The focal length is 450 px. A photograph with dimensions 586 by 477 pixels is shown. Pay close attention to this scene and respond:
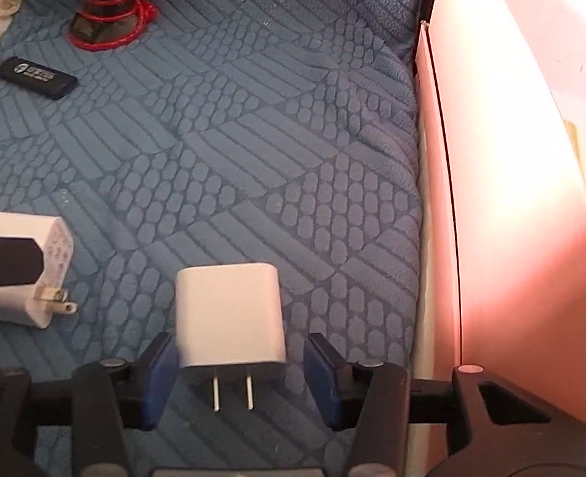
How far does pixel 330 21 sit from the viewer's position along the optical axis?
1.078 ft

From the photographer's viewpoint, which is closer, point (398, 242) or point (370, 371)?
point (370, 371)

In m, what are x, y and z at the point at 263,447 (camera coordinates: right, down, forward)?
(-0.010, 0.083, 0.167)

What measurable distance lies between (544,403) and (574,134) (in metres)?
0.254

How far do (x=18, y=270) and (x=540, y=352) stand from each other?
176 millimetres

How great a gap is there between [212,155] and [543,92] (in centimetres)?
18.4

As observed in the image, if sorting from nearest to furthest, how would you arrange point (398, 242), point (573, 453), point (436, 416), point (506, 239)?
point (573, 453), point (436, 416), point (506, 239), point (398, 242)

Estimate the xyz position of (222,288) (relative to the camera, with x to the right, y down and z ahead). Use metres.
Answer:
(-0.022, 0.016, 0.144)

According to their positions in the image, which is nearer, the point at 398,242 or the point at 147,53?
the point at 398,242

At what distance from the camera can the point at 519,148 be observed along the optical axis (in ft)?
0.450

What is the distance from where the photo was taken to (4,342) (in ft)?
0.596

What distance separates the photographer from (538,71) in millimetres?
122

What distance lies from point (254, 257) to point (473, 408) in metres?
0.156

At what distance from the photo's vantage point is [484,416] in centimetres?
7.2

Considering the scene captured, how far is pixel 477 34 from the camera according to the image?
185 mm

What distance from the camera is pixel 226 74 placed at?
0.297 metres

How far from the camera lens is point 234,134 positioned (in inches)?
10.45

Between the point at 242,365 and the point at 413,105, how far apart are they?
22.2cm

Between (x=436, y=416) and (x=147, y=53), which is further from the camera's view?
(x=147, y=53)

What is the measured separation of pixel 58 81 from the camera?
0.281 metres

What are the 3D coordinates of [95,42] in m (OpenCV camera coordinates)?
(-0.152, -0.155, 0.312)

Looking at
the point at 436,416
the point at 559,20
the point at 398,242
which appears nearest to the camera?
the point at 436,416

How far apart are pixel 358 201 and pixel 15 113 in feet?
0.788
